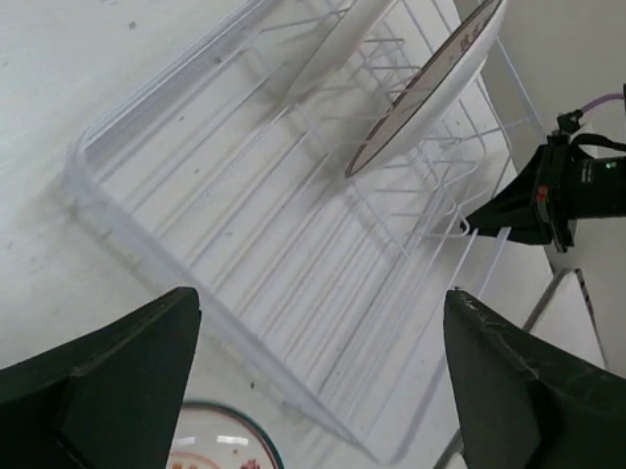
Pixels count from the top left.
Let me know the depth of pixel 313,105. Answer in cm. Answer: Its depth is about 50.4 centimeters.
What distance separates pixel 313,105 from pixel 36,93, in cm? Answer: I'd say 24.1 centimeters.
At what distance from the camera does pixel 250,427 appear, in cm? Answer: It's 42.6 centimeters away.
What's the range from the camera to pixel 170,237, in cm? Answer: Roughly 40.0 centimeters from the viewpoint.
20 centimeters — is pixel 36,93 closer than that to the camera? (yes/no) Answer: No
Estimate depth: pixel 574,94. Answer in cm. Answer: It's roughly 70.8 centimeters from the lens.
